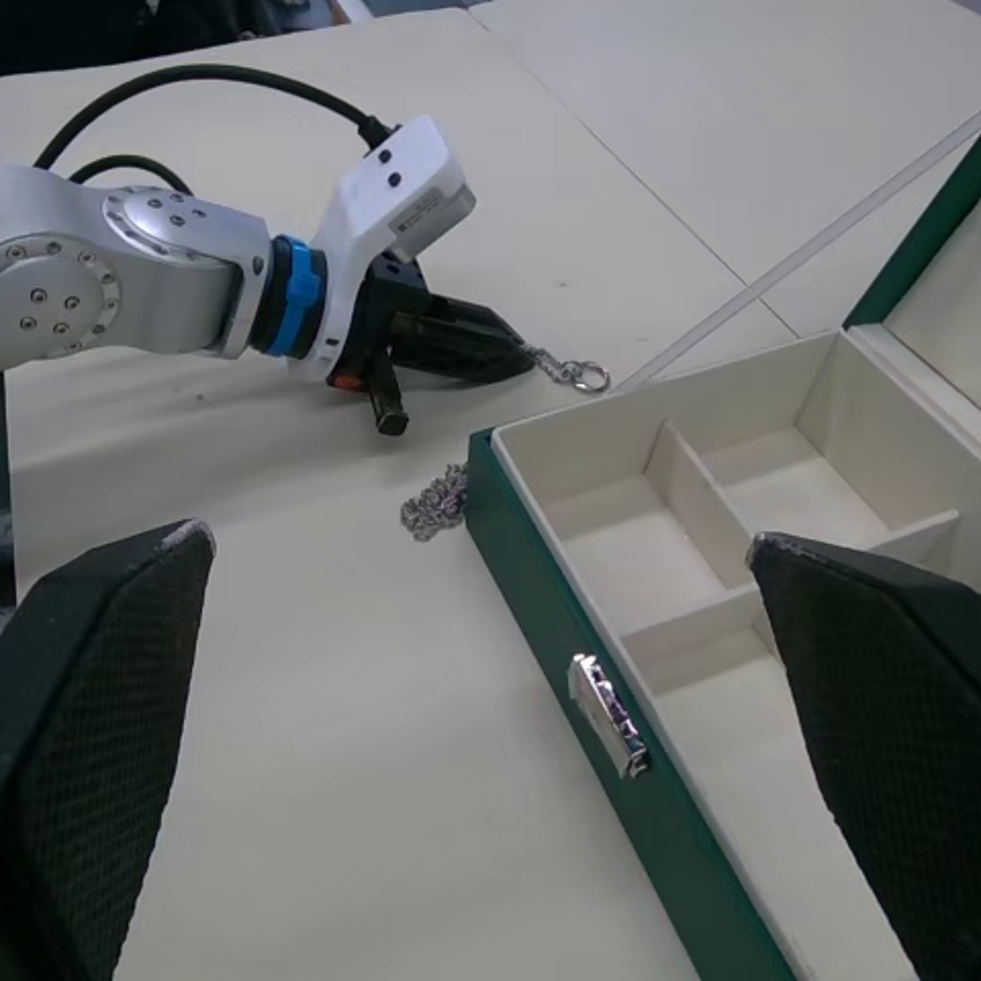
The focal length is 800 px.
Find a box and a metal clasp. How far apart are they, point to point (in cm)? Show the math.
Box: at (910, 434), depth ≈ 29.8 cm
Metal clasp: at (593, 693), depth ≈ 23.4 cm
Difference across the image ≈ 15.7 cm
Depth difference = 29.8 − 23.4 = 6.4 cm
Total distance = √(difference across the image² + depth difference²) = √(15.7² + 6.4²) = 17.0 cm
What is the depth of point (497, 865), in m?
0.254
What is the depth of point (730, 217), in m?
0.477
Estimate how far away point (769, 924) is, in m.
0.190
